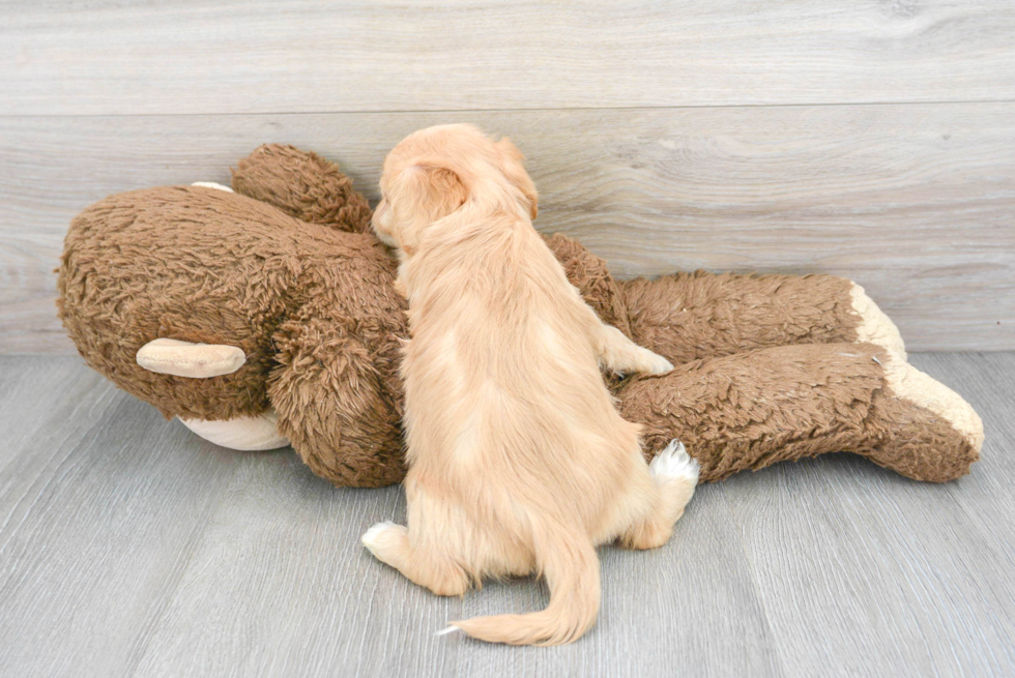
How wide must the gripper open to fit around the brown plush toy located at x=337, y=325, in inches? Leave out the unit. 7.6
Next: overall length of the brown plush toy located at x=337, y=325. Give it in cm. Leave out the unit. 62.0
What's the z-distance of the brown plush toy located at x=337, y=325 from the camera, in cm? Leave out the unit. 65.6
